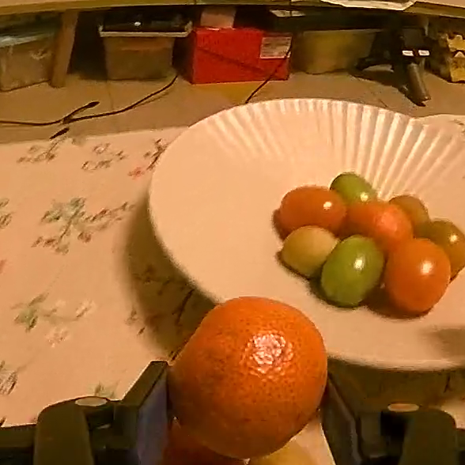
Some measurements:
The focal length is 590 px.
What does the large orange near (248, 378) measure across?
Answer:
That'd be about 3.5 cm.
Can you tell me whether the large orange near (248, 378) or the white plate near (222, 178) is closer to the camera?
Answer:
Going with the large orange.
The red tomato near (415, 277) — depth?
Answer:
It's 25.5 cm away.
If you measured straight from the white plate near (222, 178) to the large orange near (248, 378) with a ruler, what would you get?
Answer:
Straight line: 19.7 cm.
